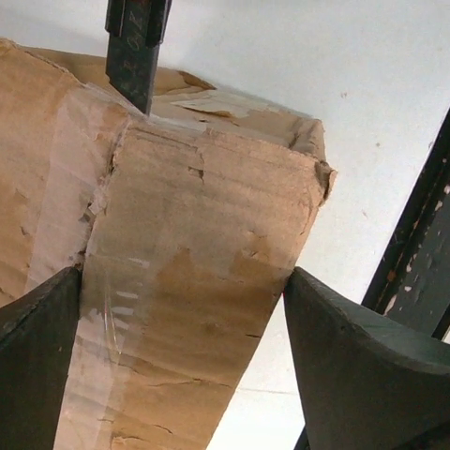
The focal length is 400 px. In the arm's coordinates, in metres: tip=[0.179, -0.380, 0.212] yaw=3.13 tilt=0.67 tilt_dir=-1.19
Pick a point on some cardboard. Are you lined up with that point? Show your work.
Cardboard: at (169, 199)
Where the gripper would land, going straight down: (183, 273)
Offset right in the image ≈ 0.001 m
Offset up in the image ≈ 0.031 m
Image right, in the arm's axes = (cos(yaw), sin(yaw)) = (cos(3.13), sin(3.13)) = (-1.000, 0.012)
Image up, in the arm's axes = (-sin(yaw), cos(yaw)) = (-0.012, -1.000)
Move = offset right * image right + offset up * image up = 0.001 * (-1.000, 0.012) + 0.031 * (-0.012, -1.000) = (-0.001, -0.031) m
Goal = tip + move = (0.179, -0.380) + (-0.001, -0.031) = (0.178, -0.411) m
Distance to move = sqrt((-0.001)^2 + (-0.031)^2) = 0.031 m
Lined up (within 0.02 m)? 0.031 >= 0.02, so no
